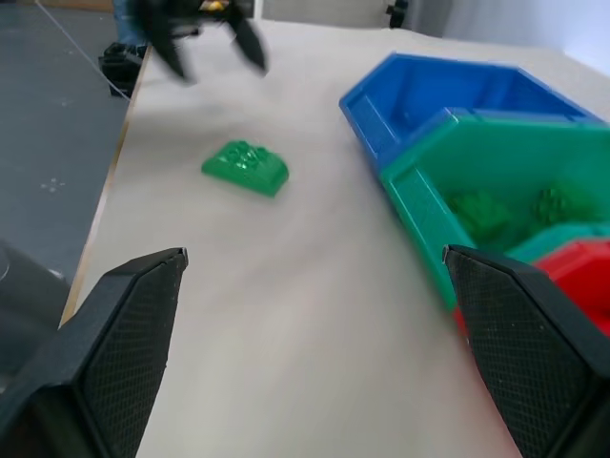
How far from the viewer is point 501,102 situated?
0.383 meters

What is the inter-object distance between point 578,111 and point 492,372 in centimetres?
30.8

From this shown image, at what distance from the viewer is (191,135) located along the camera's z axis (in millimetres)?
339

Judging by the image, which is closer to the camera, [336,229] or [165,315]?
[165,315]

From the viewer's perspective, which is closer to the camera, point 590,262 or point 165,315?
point 165,315

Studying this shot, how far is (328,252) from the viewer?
0.810 ft

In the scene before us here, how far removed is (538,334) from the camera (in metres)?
0.065

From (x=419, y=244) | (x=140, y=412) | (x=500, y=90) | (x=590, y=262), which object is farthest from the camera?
(x=500, y=90)

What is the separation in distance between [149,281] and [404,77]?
33.7cm

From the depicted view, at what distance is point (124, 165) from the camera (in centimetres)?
29.4

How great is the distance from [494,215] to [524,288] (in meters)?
0.214

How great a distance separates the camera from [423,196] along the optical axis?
0.243m

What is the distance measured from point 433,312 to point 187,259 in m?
0.160

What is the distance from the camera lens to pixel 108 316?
6.3 cm

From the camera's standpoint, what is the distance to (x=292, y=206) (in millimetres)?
282

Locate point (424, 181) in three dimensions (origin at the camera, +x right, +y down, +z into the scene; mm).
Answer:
(82, -30, 247)

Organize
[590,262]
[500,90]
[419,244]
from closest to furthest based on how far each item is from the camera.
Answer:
1. [590,262]
2. [419,244]
3. [500,90]

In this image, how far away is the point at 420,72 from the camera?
35.0 centimetres

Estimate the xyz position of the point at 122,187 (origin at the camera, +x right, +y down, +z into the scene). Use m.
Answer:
(-0.130, -0.030, 0.275)

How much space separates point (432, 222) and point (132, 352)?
200 mm

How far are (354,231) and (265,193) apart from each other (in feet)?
0.242

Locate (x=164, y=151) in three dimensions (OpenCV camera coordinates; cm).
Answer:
(-11.4, -6.5, 31.8)

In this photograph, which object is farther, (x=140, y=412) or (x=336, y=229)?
(x=336, y=229)
